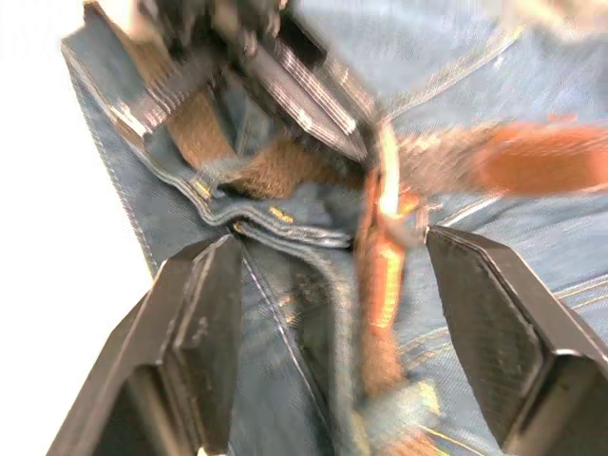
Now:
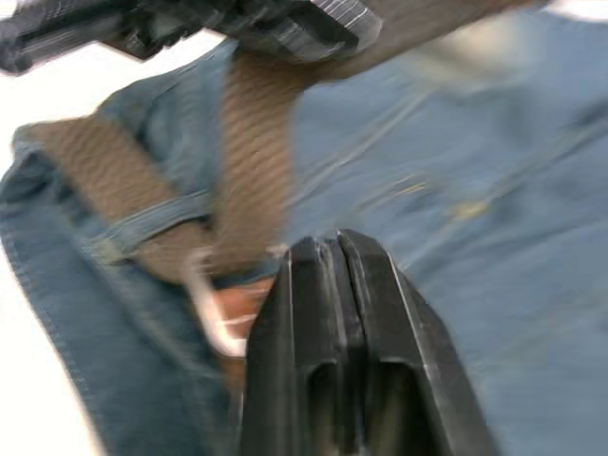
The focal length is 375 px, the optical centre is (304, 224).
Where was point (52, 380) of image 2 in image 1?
[125, 273]
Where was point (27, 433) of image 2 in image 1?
[106, 313]
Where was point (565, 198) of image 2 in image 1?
out of view
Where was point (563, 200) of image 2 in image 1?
out of view
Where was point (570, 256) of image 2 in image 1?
out of view
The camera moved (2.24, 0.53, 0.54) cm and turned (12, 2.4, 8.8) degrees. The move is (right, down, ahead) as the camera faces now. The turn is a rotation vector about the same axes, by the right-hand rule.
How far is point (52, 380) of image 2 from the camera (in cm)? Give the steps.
Same point in image 1: (125, 273)
Lens distortion: small
With the camera's turn undone = (125, 273) rotated by (-12, -2.4, -8.8) degrees = (111, 389)
Parallax in x = 111 - 52 = 59 px
Pixels from centre = 111 - 304 = -193 px
Depth = (focal length * move right - pixels from centre * move ahead) / parallax = (375 * 2.24 - (-193) * 0.54) / 59 = (840 - (-104.22)) / 59 = 944.22 / 59 = 16.0 cm
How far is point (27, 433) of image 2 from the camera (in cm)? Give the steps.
Same point in image 1: (106, 313)
Lens distortion: small
With the camera's turn undone = (106, 313) rotated by (-12, -2.4, -8.8) degrees = (91, 440)
Parallax in x = 91 - 27 = 64 px
Pixels from centre = 91 - 304 = -213 px
Depth = (focal length * move right - pixels from centre * move ahead) / parallax = (375 * 2.24 - (-213) * 0.54) / 64 = (840 - (-115.02)) / 64 = 955.02 / 64 = 14.9 cm
